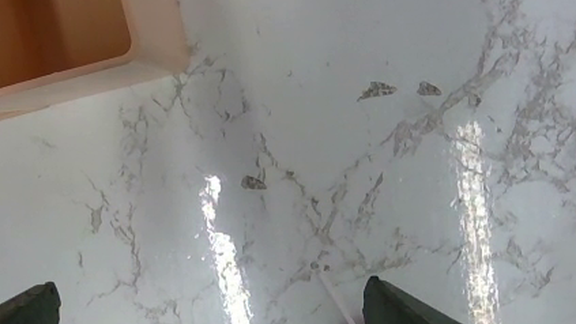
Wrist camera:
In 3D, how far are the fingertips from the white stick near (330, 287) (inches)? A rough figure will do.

The gap between the jaw tips and the white stick near (330, 287) is about 4 inches.

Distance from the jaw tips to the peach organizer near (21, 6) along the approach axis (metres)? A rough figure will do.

Measured along the approach axis, the fingertips are short of the peach organizer near (21, 6) by 0.13 metres.

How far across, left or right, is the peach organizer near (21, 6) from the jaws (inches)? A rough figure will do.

For the fingers to line up with the peach organizer near (21, 6), the hand should shift 3 inches to the left.

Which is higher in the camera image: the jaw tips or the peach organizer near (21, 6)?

In the camera image, the peach organizer near (21, 6) appears higher than the jaw tips.

